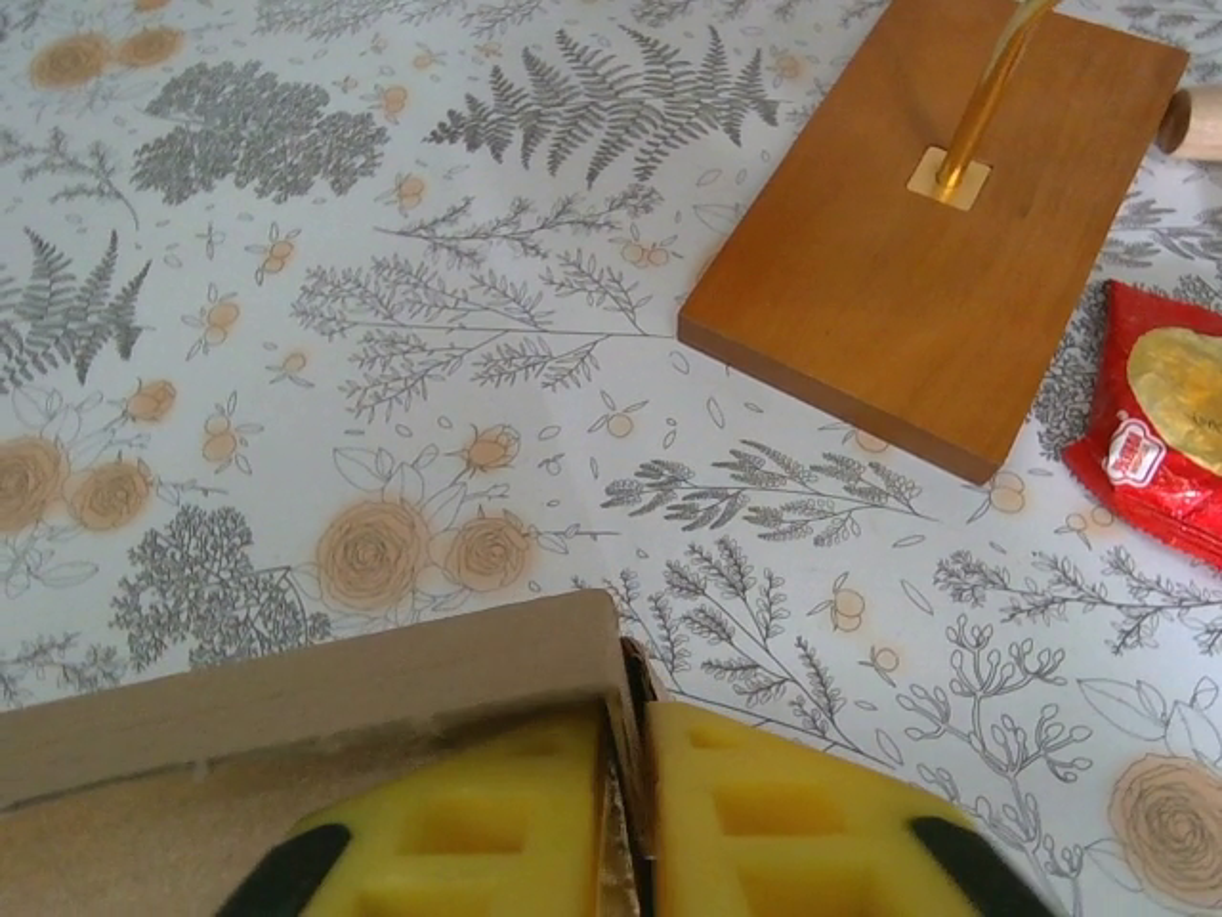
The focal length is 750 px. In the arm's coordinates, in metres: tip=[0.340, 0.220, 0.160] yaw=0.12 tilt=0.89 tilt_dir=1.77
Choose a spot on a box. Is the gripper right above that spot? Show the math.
Box: pixel (277, 725)
Spot straight below the gripper: (626, 742)
Offset right in the picture ≈ -0.037 m
Offset up in the picture ≈ 0.001 m
Picture right, in the arm's axes = (cos(yaw), sin(yaw)) = (cos(0.12), sin(0.12)) = (0.993, 0.120)
Picture up, in the arm's axes = (-sin(yaw), cos(yaw)) = (-0.120, 0.993)
Move = offset right × picture right + offset up × picture up = -0.037 × (0.993, 0.120) + 0.001 × (-0.120, 0.993) = (-0.037, -0.003) m
Goal = tip + move = (0.340, 0.220) + (-0.037, -0.003) = (0.303, 0.217) m
Distance to move = √((-0.037)² + (-0.003)²) = 0.037 m
Lined up (within 0.02 m)? 0.037 ≥ 0.02, so no
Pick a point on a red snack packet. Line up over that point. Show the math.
Red snack packet: pixel (1148, 457)
Spot straight below the gripper: (626, 742)
Offset right in the picture ≈ 0.154 m
Offset up in the picture ≈ 0.088 m
Picture right, in the arm's axes = (cos(yaw), sin(yaw)) = (cos(0.12), sin(0.12)) = (0.993, 0.120)
Picture up, in the arm's axes = (-sin(yaw), cos(yaw)) = (-0.120, 0.993)
Move = offset right × picture right + offset up × picture up = 0.154 × (0.993, 0.120) + 0.088 × (-0.120, 0.993) = (0.142, 0.106) m
Goal = tip + move = (0.340, 0.220) + (0.142, 0.106) = (0.482, 0.326) m
Distance to move = √(0.142² + 0.106²) = 0.177 m
Already lined up (within 0.02 m)? 0.177 ≥ 0.02, so no
